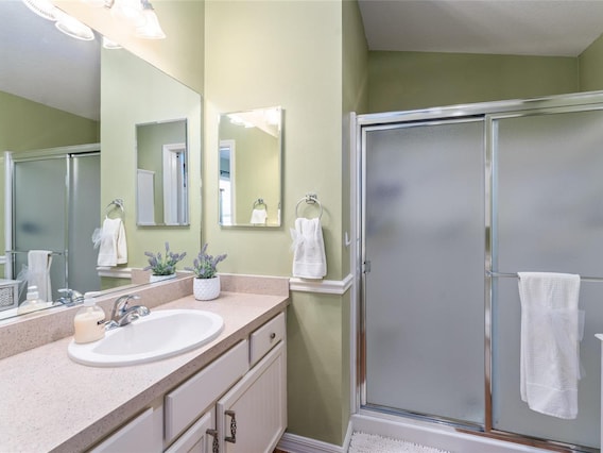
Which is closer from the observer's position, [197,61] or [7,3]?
[7,3]

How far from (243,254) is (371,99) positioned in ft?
5.81

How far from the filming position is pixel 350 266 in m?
1.90

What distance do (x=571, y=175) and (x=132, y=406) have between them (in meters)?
2.09

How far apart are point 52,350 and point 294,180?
1.20 metres

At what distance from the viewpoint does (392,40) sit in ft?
8.14

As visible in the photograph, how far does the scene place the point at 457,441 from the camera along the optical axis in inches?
68.7

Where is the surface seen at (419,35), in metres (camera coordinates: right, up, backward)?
(0.87, 1.40, -2.35)

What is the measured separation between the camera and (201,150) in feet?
6.27

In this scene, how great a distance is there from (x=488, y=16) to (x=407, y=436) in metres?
2.61

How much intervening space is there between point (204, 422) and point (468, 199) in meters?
1.64

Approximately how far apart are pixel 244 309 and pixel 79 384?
697 mm

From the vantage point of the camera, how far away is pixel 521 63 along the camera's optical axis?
2.42 m

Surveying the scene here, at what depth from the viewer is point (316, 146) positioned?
5.55 ft

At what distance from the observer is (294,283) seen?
1.72 meters

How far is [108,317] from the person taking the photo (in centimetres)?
135

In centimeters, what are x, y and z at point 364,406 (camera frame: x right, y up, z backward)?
(39, -110, -197)

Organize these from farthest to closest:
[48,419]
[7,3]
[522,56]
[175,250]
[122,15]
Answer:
[522,56] → [175,250] → [122,15] → [7,3] → [48,419]

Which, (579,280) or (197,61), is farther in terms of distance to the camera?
(197,61)

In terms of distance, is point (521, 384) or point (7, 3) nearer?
point (7, 3)

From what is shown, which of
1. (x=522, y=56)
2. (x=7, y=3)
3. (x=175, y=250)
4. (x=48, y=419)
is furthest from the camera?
(x=522, y=56)

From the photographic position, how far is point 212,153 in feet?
6.28

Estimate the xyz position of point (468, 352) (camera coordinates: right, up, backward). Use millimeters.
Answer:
(945, -710, -1786)
